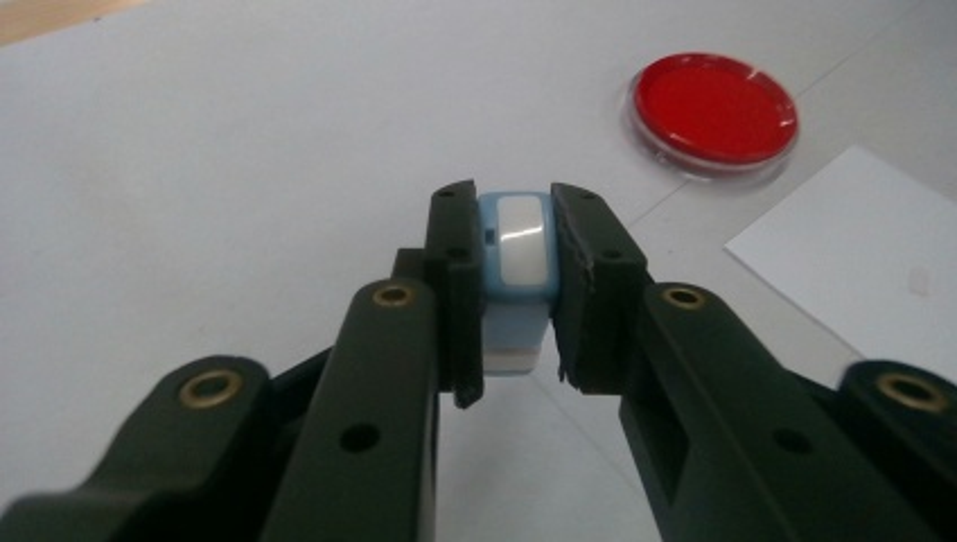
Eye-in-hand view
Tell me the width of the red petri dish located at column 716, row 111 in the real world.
0.077 metres

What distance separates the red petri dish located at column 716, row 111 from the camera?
0.231 metres

